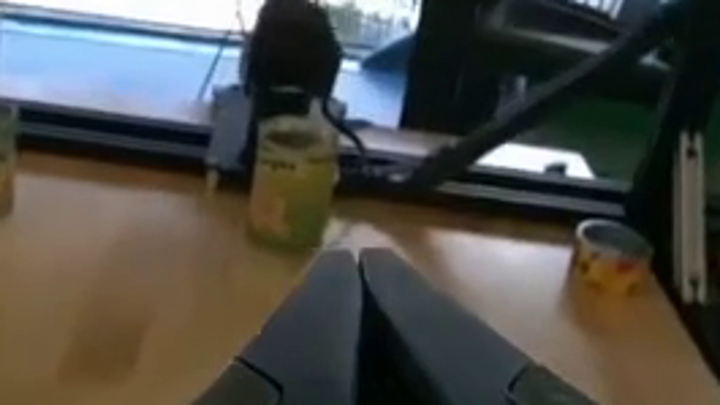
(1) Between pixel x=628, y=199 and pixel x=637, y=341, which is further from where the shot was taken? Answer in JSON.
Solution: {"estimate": "pixel x=628, y=199"}
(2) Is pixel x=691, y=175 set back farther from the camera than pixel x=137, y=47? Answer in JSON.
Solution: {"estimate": false}
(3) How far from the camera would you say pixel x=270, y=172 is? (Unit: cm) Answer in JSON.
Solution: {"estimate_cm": 71}
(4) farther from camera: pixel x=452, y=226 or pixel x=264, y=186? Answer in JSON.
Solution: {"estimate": "pixel x=452, y=226"}
